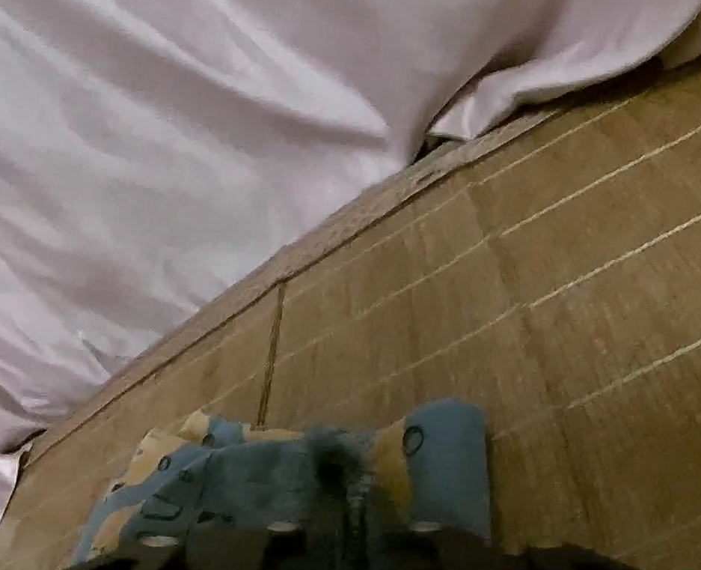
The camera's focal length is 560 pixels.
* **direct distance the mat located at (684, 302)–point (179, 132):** 0.381 m
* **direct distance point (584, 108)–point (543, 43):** 0.053 m
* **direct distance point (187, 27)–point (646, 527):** 0.410 m
